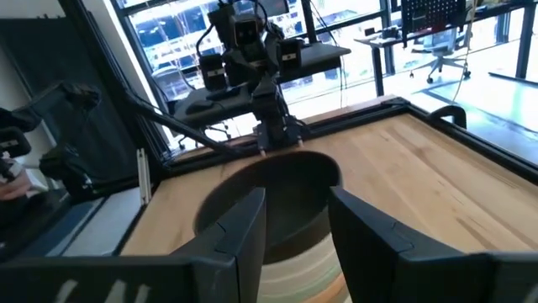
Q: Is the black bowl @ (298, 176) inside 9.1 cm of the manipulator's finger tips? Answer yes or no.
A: No
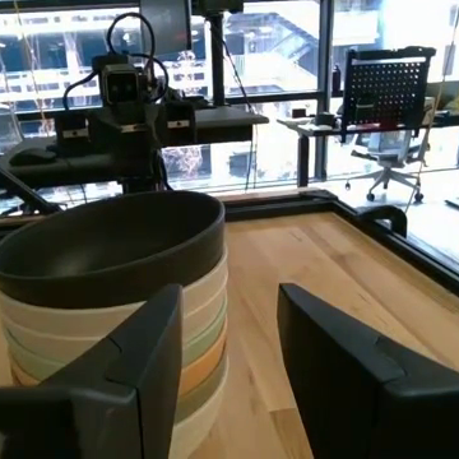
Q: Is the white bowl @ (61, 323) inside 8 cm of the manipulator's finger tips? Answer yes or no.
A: No
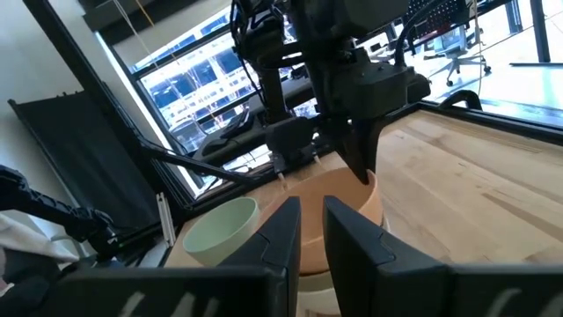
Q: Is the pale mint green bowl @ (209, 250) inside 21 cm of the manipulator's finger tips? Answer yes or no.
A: No
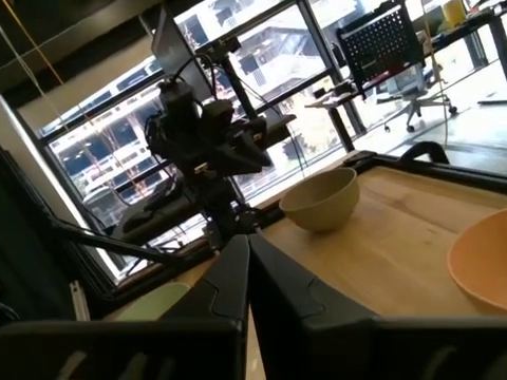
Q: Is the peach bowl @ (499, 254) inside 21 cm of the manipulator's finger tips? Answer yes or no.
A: No
